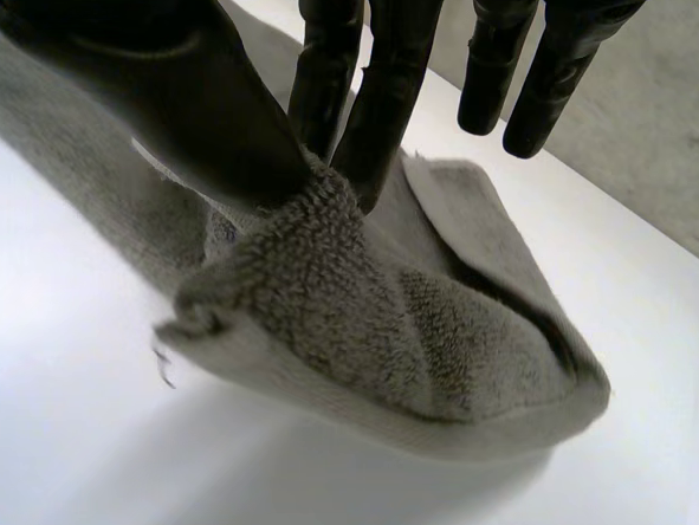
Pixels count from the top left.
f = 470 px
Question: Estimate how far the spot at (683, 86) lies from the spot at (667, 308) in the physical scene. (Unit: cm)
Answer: approximately 28.7 cm

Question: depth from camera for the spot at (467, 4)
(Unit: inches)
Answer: approximately 26.0 in

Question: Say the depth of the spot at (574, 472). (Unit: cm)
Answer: approximately 26.6 cm

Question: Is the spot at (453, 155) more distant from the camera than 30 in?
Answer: no

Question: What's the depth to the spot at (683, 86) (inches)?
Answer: approximately 21.6 in

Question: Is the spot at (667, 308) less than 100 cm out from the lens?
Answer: yes

